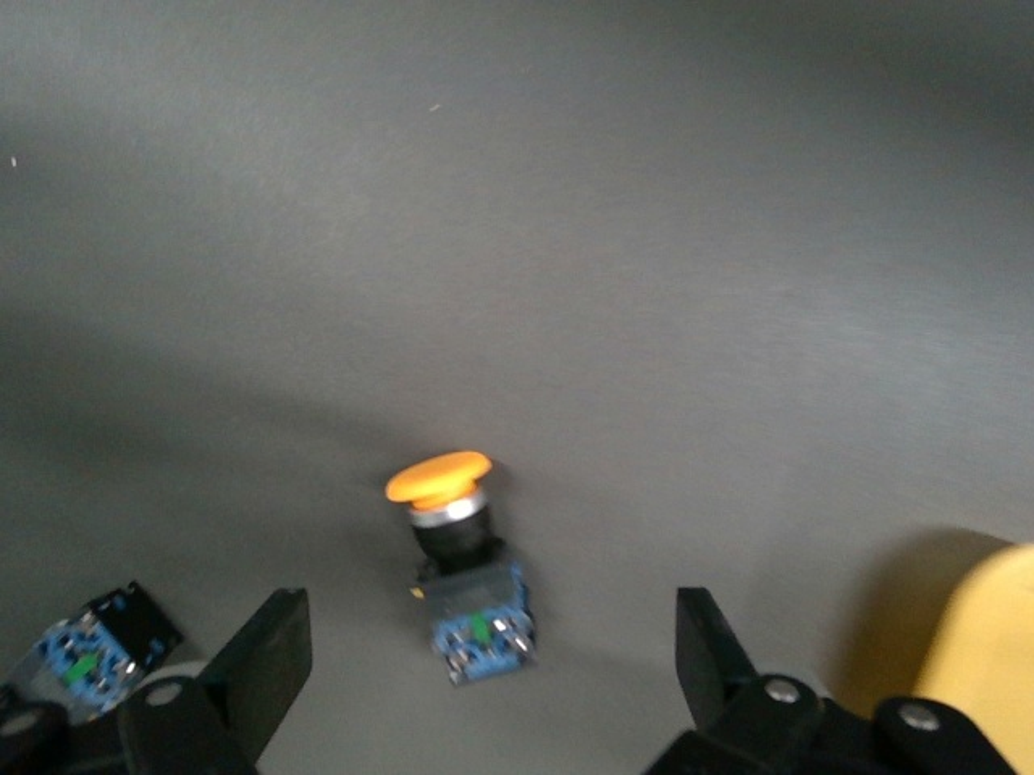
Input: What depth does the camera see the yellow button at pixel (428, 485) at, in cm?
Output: 22.3cm
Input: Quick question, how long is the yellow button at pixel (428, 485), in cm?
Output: 3.8cm
